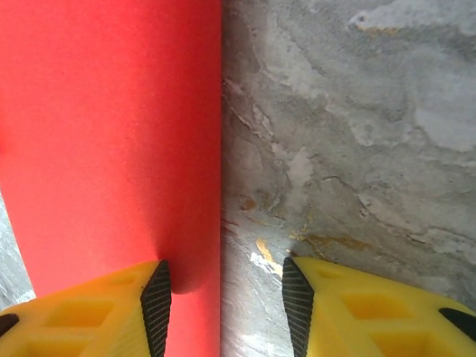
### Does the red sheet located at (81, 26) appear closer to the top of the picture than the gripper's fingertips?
Yes.

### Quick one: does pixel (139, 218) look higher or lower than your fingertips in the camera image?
Higher.

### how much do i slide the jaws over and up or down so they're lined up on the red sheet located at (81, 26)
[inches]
Left by 1.2 inches; up by 2.4 inches.

